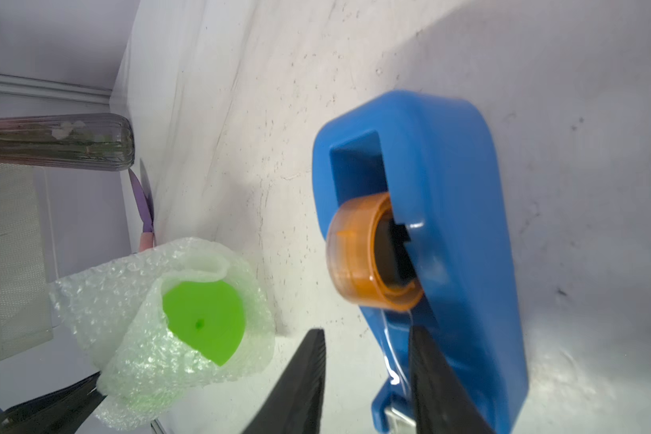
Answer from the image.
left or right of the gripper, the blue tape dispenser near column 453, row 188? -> right
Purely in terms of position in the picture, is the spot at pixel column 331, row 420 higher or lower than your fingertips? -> lower
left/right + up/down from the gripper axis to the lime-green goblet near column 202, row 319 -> 12.3 centimeters left, then 8.2 centimeters down
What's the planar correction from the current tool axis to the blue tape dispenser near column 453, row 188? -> 2.6 centimeters right, then 5.3 centimeters up
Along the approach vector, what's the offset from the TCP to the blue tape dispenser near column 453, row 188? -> approximately 0.9 centimeters
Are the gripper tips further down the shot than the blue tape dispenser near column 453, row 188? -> yes
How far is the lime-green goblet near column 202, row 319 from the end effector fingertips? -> approximately 16.5 centimeters
